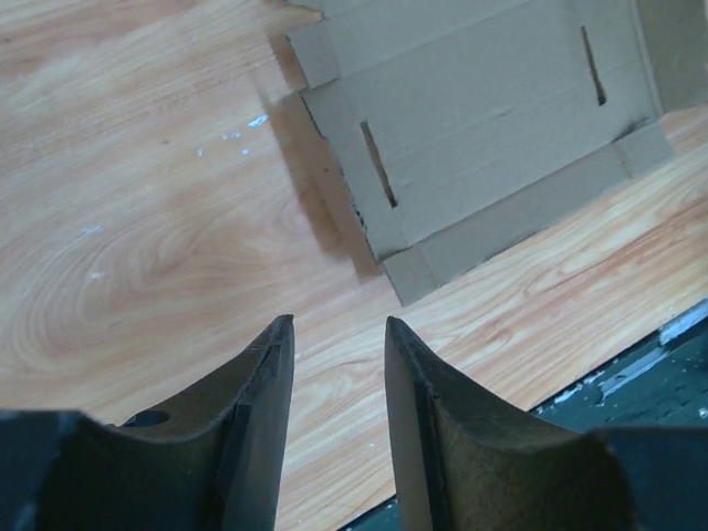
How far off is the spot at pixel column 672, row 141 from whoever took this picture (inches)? ~11.1 in
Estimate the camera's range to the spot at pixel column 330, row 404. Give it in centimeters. ~24.0 cm
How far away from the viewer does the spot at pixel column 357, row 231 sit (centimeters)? ~22.4 cm
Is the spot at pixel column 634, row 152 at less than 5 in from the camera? no
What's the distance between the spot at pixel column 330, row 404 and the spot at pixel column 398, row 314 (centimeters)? ~5.7 cm
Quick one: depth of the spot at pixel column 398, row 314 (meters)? ~0.243 m
